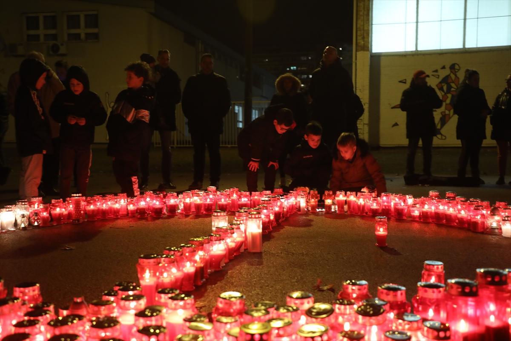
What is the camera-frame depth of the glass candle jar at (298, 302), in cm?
264.5
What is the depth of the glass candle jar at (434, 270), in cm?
316.6
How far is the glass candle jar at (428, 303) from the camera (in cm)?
273.0
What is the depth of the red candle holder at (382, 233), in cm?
465.2
